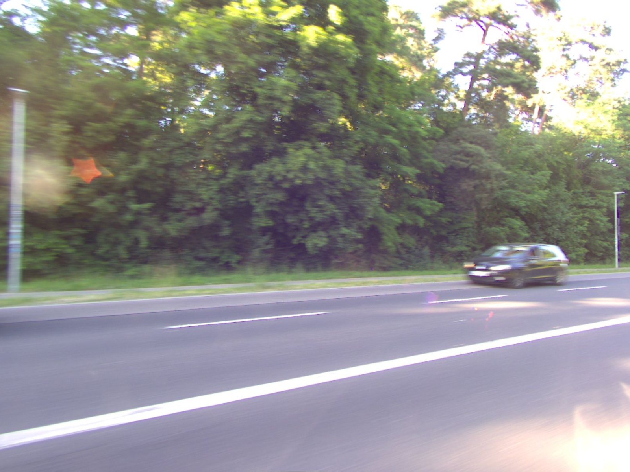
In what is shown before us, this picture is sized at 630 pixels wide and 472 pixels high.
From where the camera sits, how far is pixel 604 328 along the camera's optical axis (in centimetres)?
721

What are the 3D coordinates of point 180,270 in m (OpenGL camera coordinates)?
(-5.24, -1.28, -14.87)

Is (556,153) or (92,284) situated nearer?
(92,284)

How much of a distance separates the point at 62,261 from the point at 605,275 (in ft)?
67.5

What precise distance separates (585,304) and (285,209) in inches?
407

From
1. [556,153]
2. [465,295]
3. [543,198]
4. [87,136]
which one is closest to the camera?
[465,295]

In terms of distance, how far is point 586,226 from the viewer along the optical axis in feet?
106

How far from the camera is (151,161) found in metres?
15.1

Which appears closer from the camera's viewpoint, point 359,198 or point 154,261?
point 154,261

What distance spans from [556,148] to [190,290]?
34783 millimetres

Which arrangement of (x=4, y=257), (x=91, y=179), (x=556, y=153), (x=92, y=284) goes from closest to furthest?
(x=4, y=257)
(x=92, y=284)
(x=91, y=179)
(x=556, y=153)

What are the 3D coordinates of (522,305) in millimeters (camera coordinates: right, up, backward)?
(4936, -1595, -9490)

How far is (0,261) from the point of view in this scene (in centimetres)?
552

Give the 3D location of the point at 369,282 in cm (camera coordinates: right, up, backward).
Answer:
(185, -151, -1324)

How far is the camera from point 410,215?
21592 mm

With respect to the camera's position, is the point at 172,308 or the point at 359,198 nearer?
the point at 172,308

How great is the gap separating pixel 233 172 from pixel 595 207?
30.4 metres

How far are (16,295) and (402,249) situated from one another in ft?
63.5

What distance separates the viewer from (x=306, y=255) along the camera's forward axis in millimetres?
18691

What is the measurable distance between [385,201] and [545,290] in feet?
35.1

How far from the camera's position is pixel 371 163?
74.7 feet

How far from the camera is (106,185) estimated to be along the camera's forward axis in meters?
14.4

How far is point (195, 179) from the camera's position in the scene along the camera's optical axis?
1611 cm
